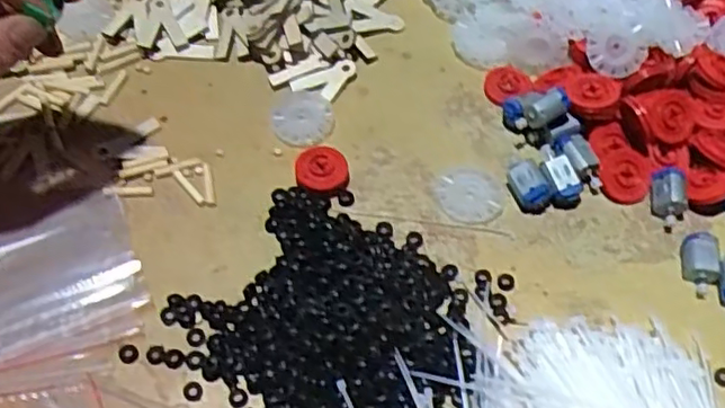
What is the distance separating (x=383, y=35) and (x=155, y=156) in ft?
0.59

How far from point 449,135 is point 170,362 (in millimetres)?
222

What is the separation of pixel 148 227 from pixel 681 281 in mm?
314

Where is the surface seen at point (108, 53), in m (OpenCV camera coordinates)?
(-0.174, -0.103, 0.491)

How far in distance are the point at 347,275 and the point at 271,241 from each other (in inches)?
2.34

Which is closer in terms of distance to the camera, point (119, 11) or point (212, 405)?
point (212, 405)

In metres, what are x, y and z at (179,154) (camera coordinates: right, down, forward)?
(-0.116, -0.031, 0.453)

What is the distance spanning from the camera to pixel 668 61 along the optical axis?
1.533 ft

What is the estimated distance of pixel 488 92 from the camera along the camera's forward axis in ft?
1.59

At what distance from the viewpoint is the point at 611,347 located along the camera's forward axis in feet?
1.25

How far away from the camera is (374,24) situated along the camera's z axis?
0.51 m

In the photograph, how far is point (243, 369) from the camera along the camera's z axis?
37.8 cm

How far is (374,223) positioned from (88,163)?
18.2 centimetres

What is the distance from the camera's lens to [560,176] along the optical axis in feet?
1.42

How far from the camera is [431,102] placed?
0.48 metres

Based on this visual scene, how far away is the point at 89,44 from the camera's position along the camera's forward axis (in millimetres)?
494

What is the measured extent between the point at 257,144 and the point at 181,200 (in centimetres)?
5.9

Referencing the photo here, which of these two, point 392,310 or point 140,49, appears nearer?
point 392,310

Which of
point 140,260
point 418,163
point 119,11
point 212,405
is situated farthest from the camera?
point 119,11

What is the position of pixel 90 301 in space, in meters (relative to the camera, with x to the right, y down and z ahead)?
(-0.153, 0.055, 0.403)

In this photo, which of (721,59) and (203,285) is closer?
(203,285)

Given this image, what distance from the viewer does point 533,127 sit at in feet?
1.47

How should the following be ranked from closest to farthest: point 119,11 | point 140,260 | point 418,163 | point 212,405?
point 212,405 < point 140,260 < point 418,163 < point 119,11
